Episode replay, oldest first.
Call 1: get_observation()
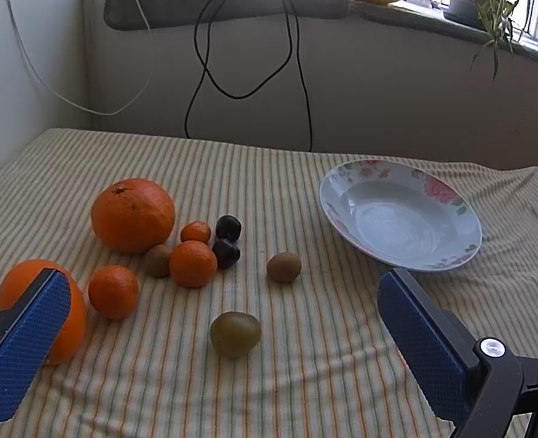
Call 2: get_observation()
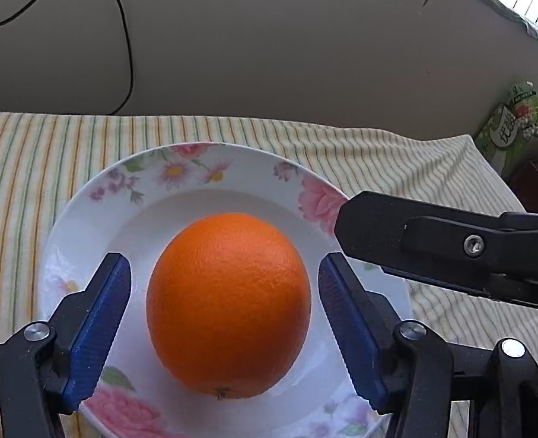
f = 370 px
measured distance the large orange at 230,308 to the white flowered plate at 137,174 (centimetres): 10.2
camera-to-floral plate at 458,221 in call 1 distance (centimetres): 35.9
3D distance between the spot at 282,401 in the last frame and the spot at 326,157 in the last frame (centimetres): 19.7
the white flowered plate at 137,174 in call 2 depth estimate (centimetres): 18.2
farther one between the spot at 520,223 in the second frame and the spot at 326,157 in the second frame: spot at 326,157 in the second frame
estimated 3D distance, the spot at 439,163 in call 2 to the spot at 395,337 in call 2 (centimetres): 31.0
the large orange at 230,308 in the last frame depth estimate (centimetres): 11.3
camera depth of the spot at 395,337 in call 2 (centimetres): 8.1
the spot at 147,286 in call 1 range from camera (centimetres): 28.0
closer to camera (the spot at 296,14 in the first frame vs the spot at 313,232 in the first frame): spot at 313,232 in the first frame
